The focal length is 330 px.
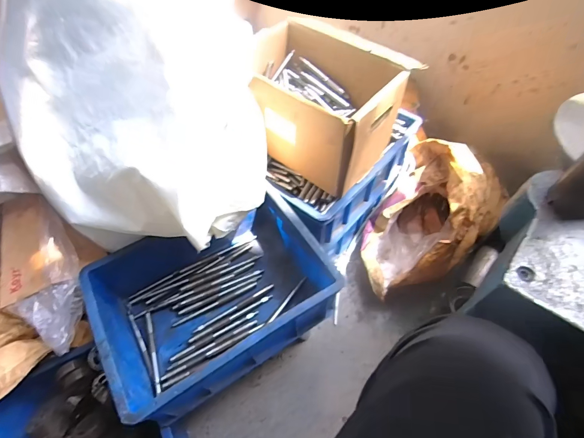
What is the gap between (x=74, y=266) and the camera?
62.6 cm

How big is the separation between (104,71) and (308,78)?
0.39 metres

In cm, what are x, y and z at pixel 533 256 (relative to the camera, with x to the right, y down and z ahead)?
(31.5, 4.8, 43.6)

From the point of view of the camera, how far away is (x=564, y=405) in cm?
61.8

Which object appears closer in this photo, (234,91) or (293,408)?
(234,91)

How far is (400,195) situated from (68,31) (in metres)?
0.76

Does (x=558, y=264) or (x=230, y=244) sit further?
(x=230, y=244)

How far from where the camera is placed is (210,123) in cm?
54.0

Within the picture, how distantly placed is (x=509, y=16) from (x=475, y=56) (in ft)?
0.39

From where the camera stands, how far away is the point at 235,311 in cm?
69.8

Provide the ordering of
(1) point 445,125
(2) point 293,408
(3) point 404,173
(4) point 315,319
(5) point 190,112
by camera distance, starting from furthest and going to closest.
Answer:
(1) point 445,125
(3) point 404,173
(2) point 293,408
(4) point 315,319
(5) point 190,112

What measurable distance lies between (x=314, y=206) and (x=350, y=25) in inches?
28.98

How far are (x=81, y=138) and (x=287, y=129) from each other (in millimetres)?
360

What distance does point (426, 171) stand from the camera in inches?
33.44

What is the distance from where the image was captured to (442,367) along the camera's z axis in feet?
1.05

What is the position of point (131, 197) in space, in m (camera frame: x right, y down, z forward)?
(-0.252, -0.033, 0.523)

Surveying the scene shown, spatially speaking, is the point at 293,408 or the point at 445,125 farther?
the point at 445,125

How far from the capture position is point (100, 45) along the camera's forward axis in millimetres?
536

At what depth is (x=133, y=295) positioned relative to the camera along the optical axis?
703 millimetres

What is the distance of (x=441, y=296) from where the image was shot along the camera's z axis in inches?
32.99

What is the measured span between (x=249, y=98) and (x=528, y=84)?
2.616ft

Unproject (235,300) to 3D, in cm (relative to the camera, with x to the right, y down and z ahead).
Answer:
(-12.1, 17.4, 71.3)

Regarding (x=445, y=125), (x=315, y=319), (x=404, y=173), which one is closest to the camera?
(x=315, y=319)
